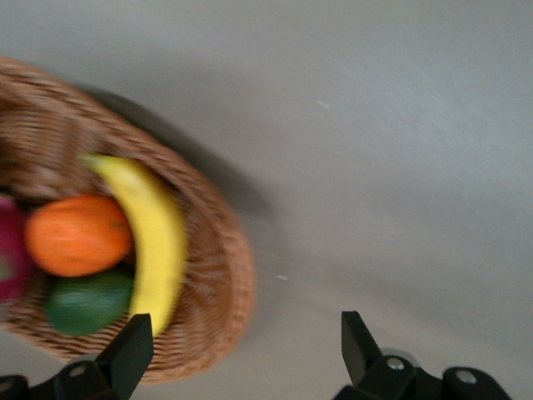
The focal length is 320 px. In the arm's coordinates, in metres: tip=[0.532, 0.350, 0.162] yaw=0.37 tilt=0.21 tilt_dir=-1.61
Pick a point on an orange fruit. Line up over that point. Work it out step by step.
Orange fruit: pixel (78, 235)
Spot straight below the gripper: (270, 210)
Gap right in the image ≈ -0.150 m
Gap up in the image ≈ 0.003 m
Image right, in the arm's axes = (cos(yaw), sin(yaw)) = (cos(0.37), sin(0.37)) = (0.932, 0.362)
Image up, in the arm's axes = (-sin(yaw), cos(yaw)) = (-0.362, 0.932)
Move = gap right × image right + gap up × image up = -0.150 × (0.932, 0.362) + 0.003 × (-0.362, 0.932) = (-0.141, -0.052) m
Goal = tip + move = (0.532, 0.350) + (-0.141, -0.052) = (0.391, 0.298) m
Distance to move = √((-0.141)² + (-0.052)²) = 0.150 m
Lined up before moving (within 0.02 m)? 0.150 ≥ 0.02, so no
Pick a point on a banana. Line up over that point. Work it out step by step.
Banana: pixel (154, 216)
Spot straight below the gripper: (270, 210)
Gap right in the image ≈ -0.095 m
Gap up in the image ≈ 0.012 m
Image right, in the arm's axes = (cos(yaw), sin(yaw)) = (cos(0.37), sin(0.37)) = (0.932, 0.362)
Image up, in the arm's axes = (-sin(yaw), cos(yaw)) = (-0.362, 0.932)
Move = gap right × image right + gap up × image up = -0.095 × (0.932, 0.362) + 0.012 × (-0.362, 0.932) = (-0.093, -0.023) m
Goal = tip + move = (0.532, 0.350) + (-0.093, -0.023) = (0.439, 0.327) m
Distance to move = √((-0.093)² + (-0.023)²) = 0.096 m
Lined up before moving (within 0.02 m)? 0.096 ≥ 0.02, so no
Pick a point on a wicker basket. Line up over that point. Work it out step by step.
Wicker basket: pixel (52, 122)
Spot straight below the gripper: (270, 210)
Gap right in the image ≈ -0.198 m
Gap up in the image ≈ 0.087 m
Image right, in the arm's axes = (cos(yaw), sin(yaw)) = (cos(0.37), sin(0.37)) = (0.932, 0.362)
Image up, in the arm's axes = (-sin(yaw), cos(yaw)) = (-0.362, 0.932)
Move = gap right × image right + gap up × image up = -0.198 × (0.932, 0.362) + 0.087 × (-0.362, 0.932) = (-0.216, 0.009) m
Goal = tip + move = (0.532, 0.350) + (-0.216, 0.009) = (0.316, 0.359) m
Distance to move = √((-0.216)² + 0.009²) = 0.216 m
Lined up before moving (within 0.02 m)? 0.216 ≥ 0.02, so no
